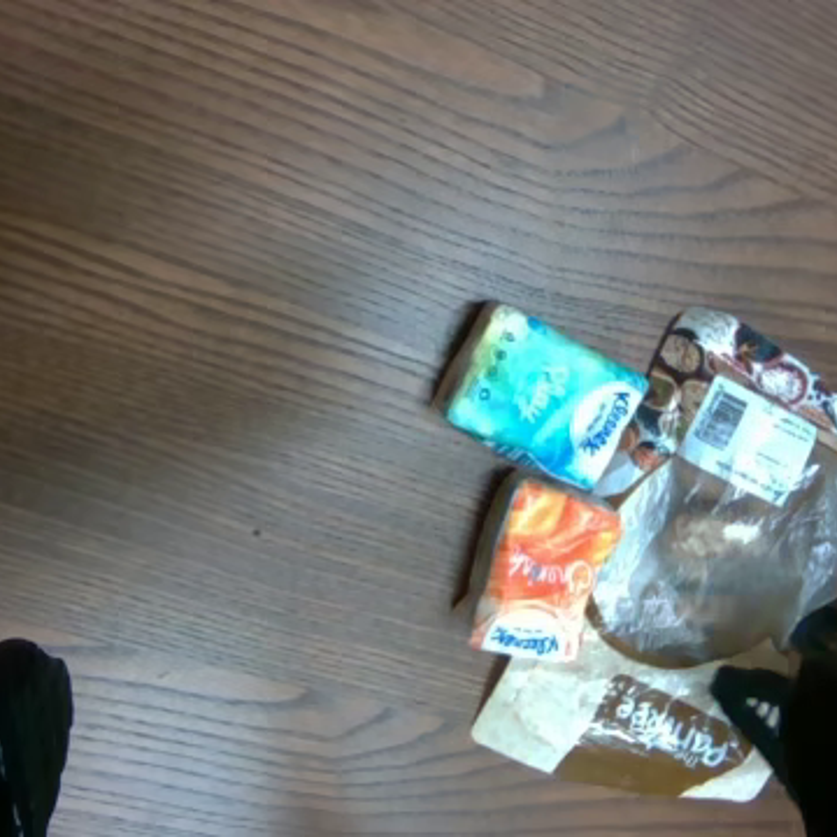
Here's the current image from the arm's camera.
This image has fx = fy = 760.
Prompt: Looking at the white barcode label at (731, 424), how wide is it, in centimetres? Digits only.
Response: 4.3

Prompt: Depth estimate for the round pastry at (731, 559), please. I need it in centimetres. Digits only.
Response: 34.7

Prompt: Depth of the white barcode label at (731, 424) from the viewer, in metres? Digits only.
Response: 0.334

